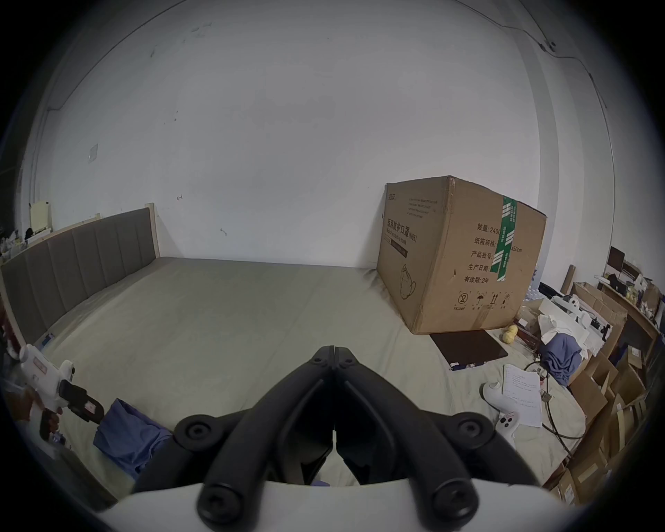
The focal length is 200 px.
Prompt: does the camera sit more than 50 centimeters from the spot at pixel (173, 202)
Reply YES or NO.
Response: YES

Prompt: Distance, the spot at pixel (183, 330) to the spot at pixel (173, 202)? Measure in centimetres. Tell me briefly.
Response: 96.1 centimeters or so.

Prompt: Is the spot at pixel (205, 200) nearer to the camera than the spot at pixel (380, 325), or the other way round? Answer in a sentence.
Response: The spot at pixel (380, 325) is nearer the lens.

